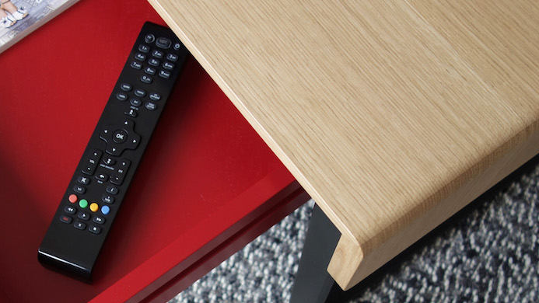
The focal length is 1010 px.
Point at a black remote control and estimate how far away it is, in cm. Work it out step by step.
Pixel: (113, 153)
Edge pixels: (59, 269), (169, 29)
Apparent span = √((169 − 59)² + (269 − 29)²) = 264 px
Real span ≈ 22.6 cm
Depth = focal length × real span ÷ apparent span = 1010 × 22.6 ÷ 264 = 86.5 cm
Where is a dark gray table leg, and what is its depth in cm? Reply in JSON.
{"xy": [315, 273], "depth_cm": 91.9}
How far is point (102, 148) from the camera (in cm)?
86.4
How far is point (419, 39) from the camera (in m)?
0.71
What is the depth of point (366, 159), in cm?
68.8
